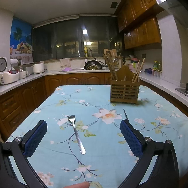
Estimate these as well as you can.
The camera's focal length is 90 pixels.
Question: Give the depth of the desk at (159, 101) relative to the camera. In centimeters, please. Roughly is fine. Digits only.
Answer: 44

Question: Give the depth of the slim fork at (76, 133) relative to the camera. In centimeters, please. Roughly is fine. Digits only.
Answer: 24

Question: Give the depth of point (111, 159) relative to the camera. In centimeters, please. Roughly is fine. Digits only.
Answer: 16

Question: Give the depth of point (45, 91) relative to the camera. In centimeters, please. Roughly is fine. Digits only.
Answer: 147

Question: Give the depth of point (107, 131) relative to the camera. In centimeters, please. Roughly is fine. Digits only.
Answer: 26

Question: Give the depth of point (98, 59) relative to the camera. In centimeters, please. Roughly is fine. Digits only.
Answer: 181

